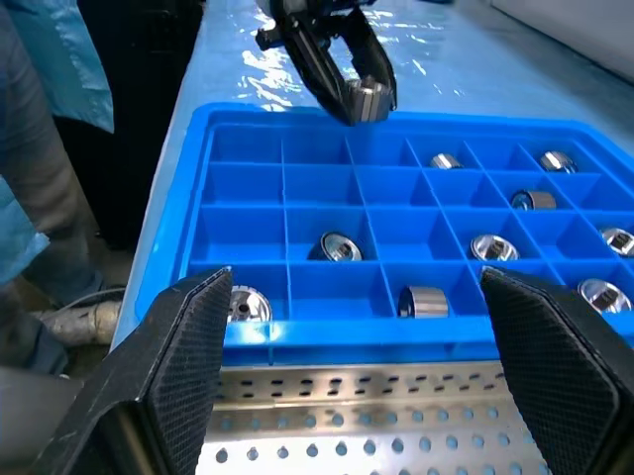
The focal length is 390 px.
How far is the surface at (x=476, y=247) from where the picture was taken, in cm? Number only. 27.0
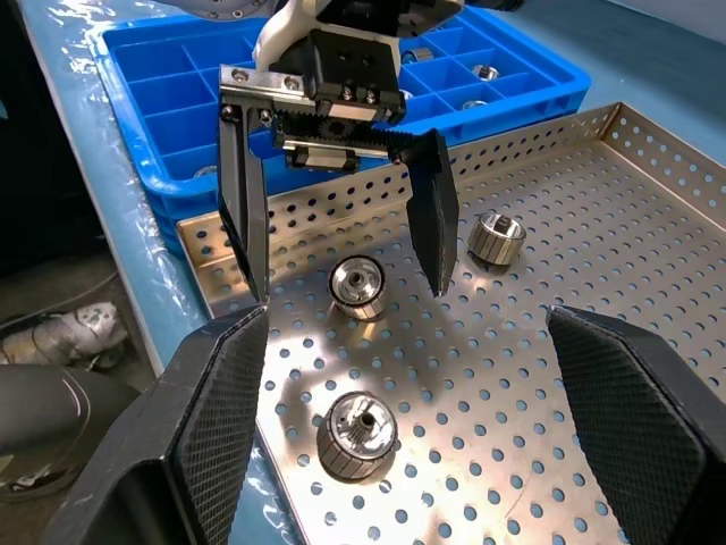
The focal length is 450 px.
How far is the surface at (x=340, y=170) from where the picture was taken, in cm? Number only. 22.2
